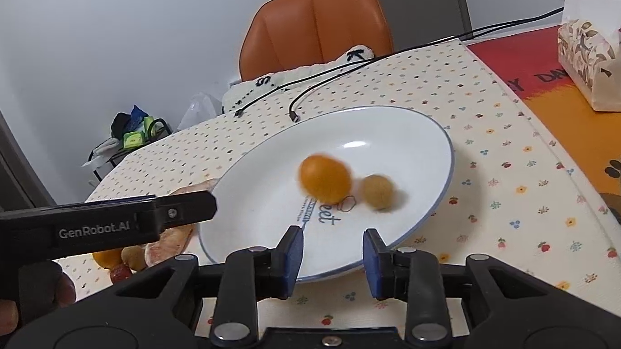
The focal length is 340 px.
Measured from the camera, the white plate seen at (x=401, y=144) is 28.9 cm away.
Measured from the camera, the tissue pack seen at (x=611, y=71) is 22.7 cm away.
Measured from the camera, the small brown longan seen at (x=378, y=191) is 23.8 cm away.
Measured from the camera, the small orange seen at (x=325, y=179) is 25.8 cm away.
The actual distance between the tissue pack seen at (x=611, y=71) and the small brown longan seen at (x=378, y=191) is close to 25.1 cm.
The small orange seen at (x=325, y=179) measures 4.4 cm across.
